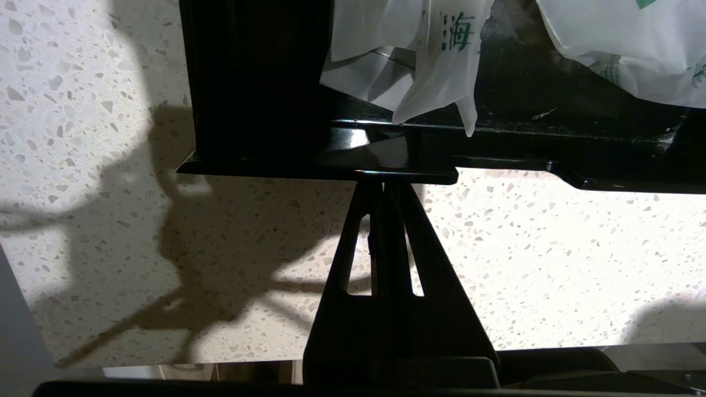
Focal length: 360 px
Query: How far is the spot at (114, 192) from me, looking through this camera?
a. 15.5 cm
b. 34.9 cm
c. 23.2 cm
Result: a.
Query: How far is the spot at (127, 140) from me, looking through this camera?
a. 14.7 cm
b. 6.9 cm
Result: a.
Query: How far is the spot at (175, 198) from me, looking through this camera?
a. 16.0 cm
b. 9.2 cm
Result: a.
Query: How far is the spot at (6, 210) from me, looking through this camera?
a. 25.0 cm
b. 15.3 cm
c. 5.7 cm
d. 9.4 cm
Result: b.
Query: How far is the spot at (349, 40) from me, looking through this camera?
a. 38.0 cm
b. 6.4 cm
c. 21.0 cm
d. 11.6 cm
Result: d.
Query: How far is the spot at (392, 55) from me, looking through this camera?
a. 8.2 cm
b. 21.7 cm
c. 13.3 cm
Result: c.
